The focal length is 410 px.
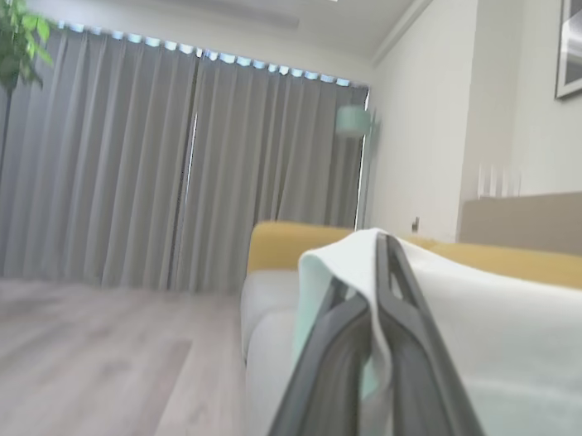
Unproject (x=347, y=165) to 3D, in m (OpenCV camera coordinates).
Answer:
(0.532, -0.491, 3.782)

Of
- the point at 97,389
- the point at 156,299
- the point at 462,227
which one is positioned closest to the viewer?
the point at 97,389

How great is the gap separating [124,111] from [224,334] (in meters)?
2.161

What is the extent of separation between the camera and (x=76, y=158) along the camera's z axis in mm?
3552

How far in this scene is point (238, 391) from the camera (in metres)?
1.645

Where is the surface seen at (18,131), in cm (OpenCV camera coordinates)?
(-207.8, -67.5, 350.9)

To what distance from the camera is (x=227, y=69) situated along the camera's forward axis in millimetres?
3668

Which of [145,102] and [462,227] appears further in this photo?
[145,102]

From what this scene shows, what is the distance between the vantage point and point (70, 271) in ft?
11.604

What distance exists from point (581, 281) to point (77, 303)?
2905 mm

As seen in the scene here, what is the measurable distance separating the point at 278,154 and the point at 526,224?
8.500 feet

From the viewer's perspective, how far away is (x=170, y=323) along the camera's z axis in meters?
2.559

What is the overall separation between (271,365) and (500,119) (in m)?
1.649

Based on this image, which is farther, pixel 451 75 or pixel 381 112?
pixel 381 112

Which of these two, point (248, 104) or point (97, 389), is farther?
point (248, 104)

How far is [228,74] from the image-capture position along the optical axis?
12.039ft

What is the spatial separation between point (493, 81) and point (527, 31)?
12.97 inches

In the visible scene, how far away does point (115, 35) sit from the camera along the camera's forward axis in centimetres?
357.6

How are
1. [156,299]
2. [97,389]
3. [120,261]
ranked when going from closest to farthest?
1. [97,389]
2. [156,299]
3. [120,261]

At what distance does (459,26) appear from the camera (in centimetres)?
206.7

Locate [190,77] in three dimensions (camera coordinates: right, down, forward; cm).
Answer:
(-82.9, -119.7, 363.5)

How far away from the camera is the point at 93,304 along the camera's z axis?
9.503 feet

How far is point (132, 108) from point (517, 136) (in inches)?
118.03
